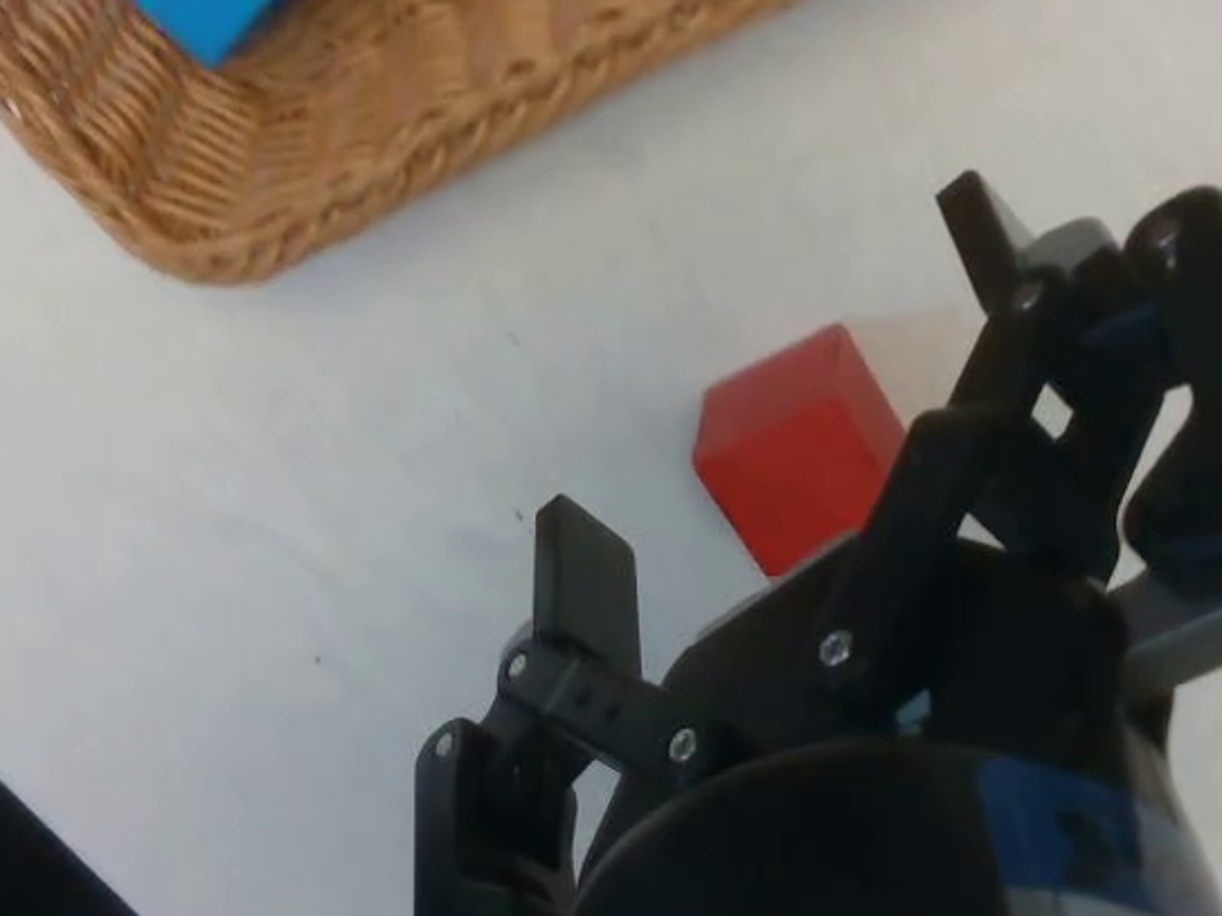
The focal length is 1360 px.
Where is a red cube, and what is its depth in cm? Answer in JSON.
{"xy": [797, 444], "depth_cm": 39.5}
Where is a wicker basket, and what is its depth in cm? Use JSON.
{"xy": [232, 169], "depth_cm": 39.4}
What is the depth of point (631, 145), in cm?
40.5
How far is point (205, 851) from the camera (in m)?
0.614
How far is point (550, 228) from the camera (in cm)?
42.3
